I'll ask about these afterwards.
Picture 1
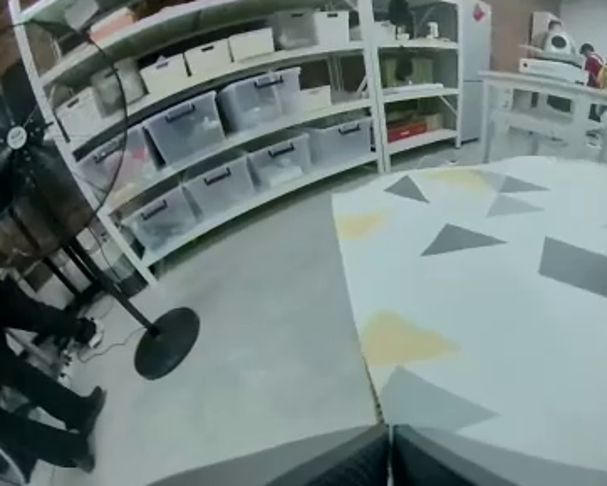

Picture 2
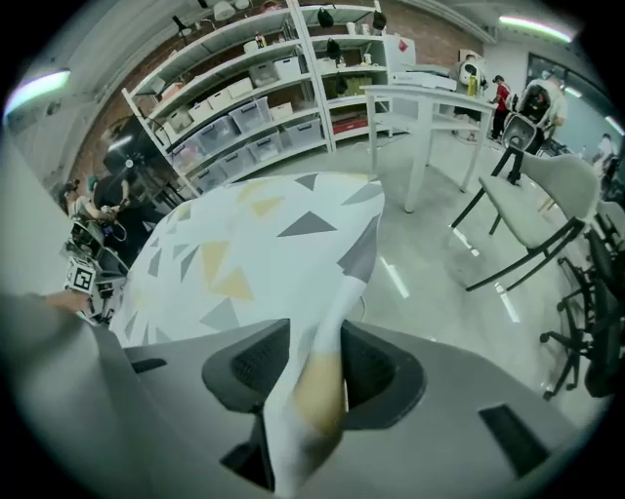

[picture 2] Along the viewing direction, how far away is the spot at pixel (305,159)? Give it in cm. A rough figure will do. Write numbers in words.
One hundred eighty-five centimetres
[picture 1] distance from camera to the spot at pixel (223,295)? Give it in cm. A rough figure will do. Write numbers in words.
One hundred thirty-eight centimetres
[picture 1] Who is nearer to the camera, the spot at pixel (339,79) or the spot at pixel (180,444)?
The spot at pixel (180,444)
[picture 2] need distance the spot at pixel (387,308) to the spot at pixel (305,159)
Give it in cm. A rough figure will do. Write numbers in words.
Two hundred centimetres
